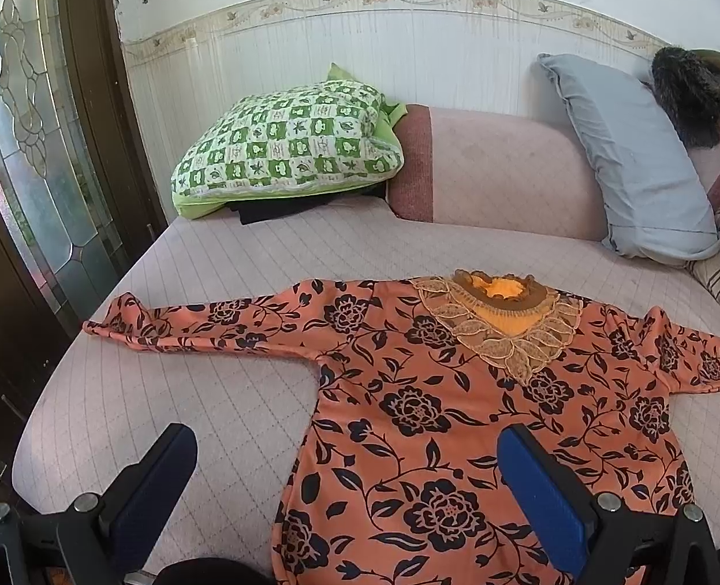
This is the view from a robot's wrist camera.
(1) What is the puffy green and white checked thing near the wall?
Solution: It is a pillow.
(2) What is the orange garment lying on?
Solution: It is lying on a pale pink quilted surface, like a bed or sofa.
(3) Estimate the camera's range to the point at (43, 354). [mm]
Solution: 635 millimeters
(4) What's the camera depth reading for the spot at (496, 170)? [mm]
Solution: 673 millimeters
(5) Depth reading at the green checked pillow at (287, 147)? [mm]
Solution: 601 millimeters
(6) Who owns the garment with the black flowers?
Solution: Can't tell from the photo.
